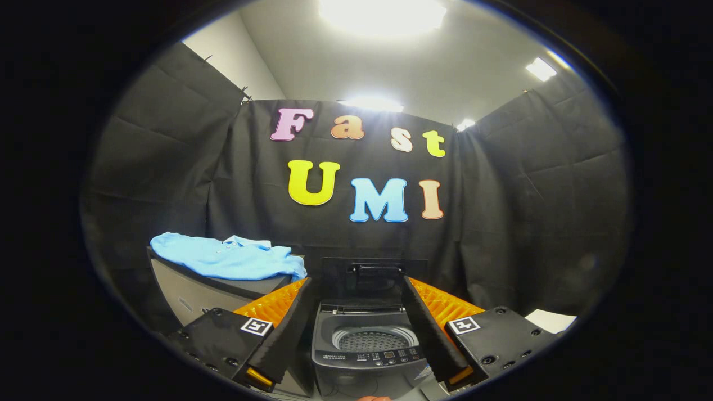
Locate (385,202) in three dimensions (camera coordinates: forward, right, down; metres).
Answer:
(1.092, 0.173, 0.015)

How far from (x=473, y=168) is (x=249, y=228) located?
152.0 centimetres

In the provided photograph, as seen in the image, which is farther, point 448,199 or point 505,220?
point 448,199

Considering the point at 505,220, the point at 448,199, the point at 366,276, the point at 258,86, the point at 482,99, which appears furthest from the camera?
the point at 482,99

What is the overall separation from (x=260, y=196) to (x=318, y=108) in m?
0.819

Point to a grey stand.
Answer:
[190,293]

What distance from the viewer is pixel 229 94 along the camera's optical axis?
2.766ft

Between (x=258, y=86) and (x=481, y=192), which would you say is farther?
(x=258, y=86)

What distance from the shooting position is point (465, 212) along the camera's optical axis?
3.574ft

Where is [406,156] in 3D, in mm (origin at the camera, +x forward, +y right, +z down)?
(1200, 343, -348)

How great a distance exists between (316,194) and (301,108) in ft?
2.470

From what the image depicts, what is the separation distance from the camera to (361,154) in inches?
45.39

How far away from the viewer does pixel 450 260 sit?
1.081 metres

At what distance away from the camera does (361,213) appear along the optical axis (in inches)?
42.20

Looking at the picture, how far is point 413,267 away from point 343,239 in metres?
0.559

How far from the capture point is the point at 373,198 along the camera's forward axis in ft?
3.589

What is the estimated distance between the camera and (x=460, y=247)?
1044mm

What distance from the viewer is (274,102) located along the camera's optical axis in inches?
43.37

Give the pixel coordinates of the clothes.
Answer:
(229, 257)

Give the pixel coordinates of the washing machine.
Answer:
(364, 349)
